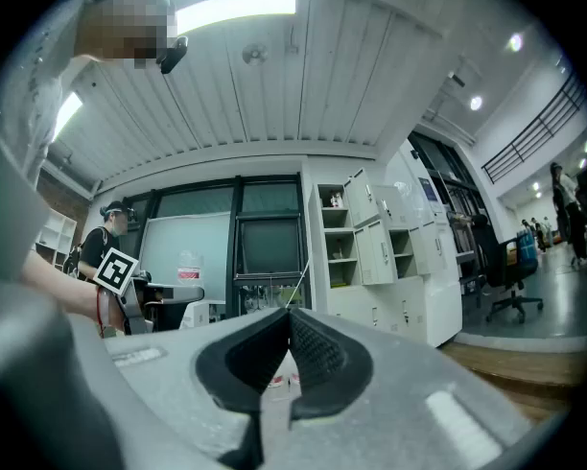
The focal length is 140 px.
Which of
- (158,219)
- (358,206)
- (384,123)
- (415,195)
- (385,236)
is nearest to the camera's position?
(385,236)

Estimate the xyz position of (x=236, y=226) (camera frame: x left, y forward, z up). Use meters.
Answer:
(0.761, 1.853, 0.110)

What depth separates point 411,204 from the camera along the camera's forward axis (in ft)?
4.41

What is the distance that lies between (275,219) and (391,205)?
1.39 meters

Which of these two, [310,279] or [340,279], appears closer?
[340,279]

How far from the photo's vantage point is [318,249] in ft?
3.92

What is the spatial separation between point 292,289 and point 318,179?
1.45m

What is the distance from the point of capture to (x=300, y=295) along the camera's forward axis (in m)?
1.72

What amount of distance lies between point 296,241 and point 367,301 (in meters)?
1.22

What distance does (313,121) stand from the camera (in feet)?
5.41

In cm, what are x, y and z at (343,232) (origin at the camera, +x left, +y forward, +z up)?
(-40.9, 114.8, 2.0)

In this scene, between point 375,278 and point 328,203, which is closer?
point 375,278

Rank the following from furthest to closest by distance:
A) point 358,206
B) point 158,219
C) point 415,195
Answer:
point 158,219, point 415,195, point 358,206

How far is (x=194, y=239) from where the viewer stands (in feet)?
6.04

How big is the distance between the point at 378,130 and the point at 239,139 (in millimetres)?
2055

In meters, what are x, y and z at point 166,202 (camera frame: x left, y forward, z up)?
(2.326, 2.111, 0.598)

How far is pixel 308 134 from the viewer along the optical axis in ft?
6.10

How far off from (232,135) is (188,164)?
829 millimetres

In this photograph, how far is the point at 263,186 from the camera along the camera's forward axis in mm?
2290

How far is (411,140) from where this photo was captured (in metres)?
3.08

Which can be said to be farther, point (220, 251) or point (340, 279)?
point (220, 251)

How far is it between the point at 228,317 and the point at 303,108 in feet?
8.77

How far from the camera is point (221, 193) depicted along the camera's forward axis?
218.3 cm
